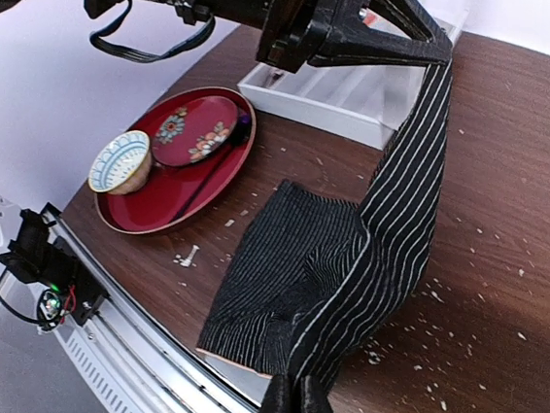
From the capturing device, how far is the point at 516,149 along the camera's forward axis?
1.149 feet

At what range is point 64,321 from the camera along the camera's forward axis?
418mm

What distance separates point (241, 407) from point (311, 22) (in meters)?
0.334

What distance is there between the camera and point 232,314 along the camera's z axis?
33.1 centimetres

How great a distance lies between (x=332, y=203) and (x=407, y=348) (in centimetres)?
18.3

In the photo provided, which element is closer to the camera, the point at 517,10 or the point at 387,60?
the point at 387,60

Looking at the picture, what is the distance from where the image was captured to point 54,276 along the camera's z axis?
408 millimetres

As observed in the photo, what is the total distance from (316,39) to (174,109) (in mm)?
503

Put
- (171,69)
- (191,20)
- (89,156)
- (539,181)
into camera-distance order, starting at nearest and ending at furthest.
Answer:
(191,20)
(539,181)
(89,156)
(171,69)

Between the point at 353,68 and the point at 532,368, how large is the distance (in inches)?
19.60

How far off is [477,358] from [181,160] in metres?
0.474

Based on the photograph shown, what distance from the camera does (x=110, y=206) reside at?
0.516 meters

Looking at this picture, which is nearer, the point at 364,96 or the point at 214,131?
the point at 364,96

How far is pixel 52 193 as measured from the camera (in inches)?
24.00

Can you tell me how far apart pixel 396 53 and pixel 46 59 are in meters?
0.638

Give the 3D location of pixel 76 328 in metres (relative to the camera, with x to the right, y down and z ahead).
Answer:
(-0.295, 0.178, 0.405)

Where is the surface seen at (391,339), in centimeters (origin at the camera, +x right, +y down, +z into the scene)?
(11.2, 12.9, 28.9)

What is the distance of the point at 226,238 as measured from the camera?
1.356 ft

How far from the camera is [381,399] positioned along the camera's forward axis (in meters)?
0.261

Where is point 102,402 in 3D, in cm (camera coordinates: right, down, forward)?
(-22.3, 24.8, 33.1)

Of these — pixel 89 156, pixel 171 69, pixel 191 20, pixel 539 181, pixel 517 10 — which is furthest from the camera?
pixel 171 69

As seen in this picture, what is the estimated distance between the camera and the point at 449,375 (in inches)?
9.90

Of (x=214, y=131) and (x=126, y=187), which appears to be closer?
(x=126, y=187)
